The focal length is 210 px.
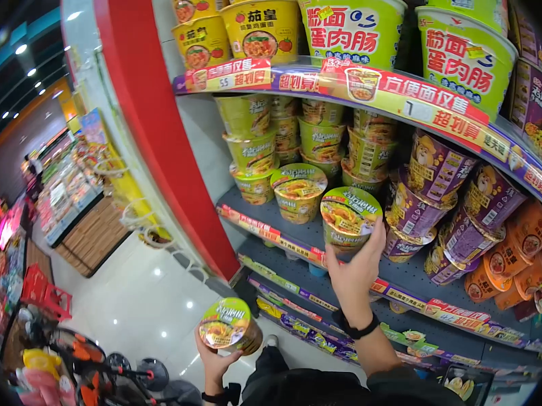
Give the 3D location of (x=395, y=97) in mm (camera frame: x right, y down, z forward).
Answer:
(129, -110, 166)

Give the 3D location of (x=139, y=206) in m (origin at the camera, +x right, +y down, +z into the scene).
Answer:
(-0.618, 0.011, 0.834)

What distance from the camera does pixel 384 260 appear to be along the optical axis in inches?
16.64

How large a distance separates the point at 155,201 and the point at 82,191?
1.855m

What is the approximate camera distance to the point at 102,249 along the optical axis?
181.9 cm

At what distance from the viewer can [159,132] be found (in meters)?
0.398

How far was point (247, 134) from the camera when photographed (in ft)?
1.443

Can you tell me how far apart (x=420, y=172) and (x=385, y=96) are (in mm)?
167

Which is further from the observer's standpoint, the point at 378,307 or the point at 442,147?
the point at 378,307

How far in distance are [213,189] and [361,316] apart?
0.514m

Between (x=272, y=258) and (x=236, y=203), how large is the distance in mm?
281

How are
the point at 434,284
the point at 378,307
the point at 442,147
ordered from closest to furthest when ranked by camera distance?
the point at 442,147, the point at 434,284, the point at 378,307

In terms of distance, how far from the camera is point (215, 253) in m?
0.709

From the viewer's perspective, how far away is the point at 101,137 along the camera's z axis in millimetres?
536

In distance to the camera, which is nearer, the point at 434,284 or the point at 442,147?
the point at 442,147

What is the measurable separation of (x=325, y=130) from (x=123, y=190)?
3.009 feet

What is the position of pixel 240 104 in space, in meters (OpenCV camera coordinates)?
(-0.061, -0.198, 0.382)

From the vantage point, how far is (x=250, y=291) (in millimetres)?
1182

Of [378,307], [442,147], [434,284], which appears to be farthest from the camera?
[378,307]

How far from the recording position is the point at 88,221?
149.8 cm

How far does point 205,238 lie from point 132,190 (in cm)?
44.8

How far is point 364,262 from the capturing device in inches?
13.26
